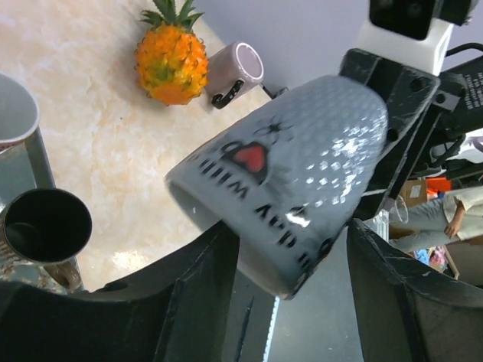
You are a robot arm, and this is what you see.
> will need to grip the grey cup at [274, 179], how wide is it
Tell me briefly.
The grey cup at [274, 179]: about 5.9 centimetres.
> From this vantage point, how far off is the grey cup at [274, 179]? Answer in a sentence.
The grey cup at [274, 179] sits about 11.9 centimetres away.
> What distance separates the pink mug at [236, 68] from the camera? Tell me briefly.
Approximately 56.6 centimetres.
